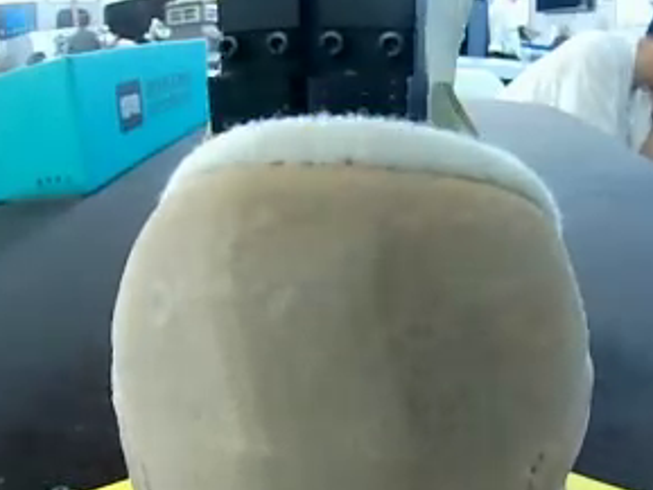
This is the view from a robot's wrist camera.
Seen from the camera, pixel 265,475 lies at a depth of five centimetres.
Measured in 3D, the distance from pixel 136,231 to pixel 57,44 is six hundred thirty-seven centimetres.
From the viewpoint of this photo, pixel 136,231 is thirty-four centimetres away.
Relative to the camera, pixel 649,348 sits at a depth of nineteen centimetres.
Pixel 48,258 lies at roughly thirty-one centimetres from the camera.
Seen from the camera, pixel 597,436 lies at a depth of fifteen centimetres.
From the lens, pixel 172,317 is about five centimetres away.
